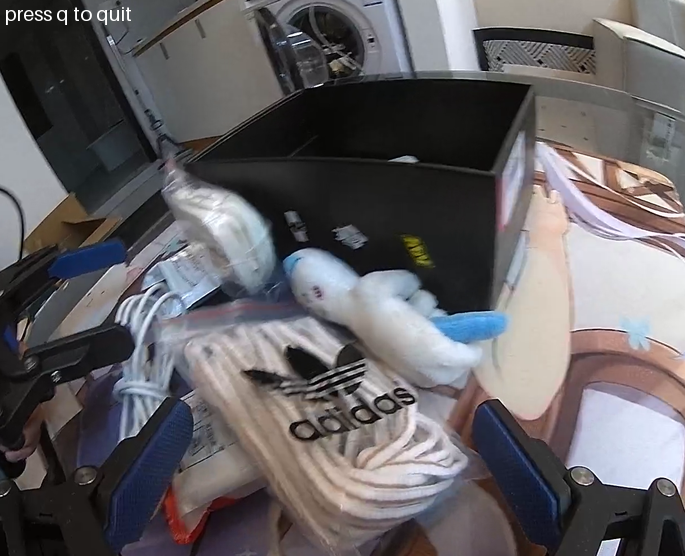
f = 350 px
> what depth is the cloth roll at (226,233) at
15.2 cm
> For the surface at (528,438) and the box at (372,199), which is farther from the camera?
the box at (372,199)
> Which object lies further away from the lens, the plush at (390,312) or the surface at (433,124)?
the surface at (433,124)
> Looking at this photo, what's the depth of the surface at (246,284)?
16.4 cm
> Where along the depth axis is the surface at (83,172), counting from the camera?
239.5 cm
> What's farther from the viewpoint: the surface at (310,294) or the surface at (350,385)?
the surface at (310,294)
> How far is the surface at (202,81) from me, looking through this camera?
158.7 cm
